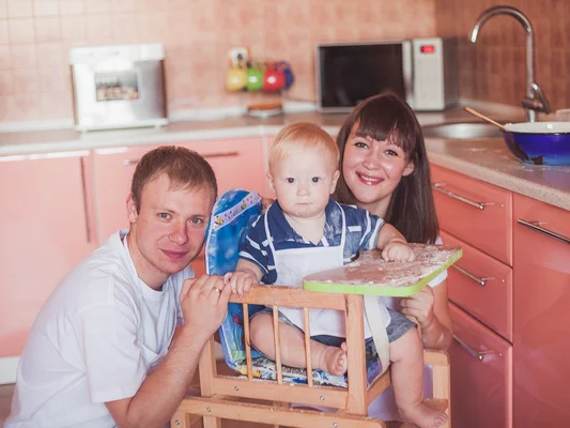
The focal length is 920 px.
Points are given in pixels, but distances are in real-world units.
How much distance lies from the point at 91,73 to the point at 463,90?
1.64 m

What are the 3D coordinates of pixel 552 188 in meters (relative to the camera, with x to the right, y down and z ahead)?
(0.61, -0.06, 2.11)

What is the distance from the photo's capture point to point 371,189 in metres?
2.22

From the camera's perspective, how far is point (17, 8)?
403 centimetres

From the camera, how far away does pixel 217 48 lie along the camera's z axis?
421 cm

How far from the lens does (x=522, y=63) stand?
11.4 feet

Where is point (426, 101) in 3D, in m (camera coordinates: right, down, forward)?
(0.61, -0.48, 3.96)

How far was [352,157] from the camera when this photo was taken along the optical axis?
2237mm

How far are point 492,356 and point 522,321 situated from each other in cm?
20

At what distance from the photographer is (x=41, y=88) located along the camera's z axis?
411 centimetres

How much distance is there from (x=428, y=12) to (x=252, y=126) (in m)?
1.20

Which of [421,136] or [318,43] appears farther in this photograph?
[318,43]

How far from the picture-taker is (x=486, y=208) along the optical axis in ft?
8.13

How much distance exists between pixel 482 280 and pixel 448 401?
2.24 feet

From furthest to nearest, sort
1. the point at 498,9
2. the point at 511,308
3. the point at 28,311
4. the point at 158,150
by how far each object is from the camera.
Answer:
the point at 28,311 → the point at 498,9 → the point at 511,308 → the point at 158,150

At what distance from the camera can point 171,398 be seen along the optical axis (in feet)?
5.82

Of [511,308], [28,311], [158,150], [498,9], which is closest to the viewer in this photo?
[158,150]

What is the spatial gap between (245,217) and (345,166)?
1.20 ft

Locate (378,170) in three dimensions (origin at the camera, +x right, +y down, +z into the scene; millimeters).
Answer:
(221, -103, 2194)

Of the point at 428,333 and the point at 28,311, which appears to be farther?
the point at 28,311

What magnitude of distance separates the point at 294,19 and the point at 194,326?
2742 mm

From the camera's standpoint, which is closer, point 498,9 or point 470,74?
point 498,9

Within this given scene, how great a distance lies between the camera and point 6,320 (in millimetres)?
3573
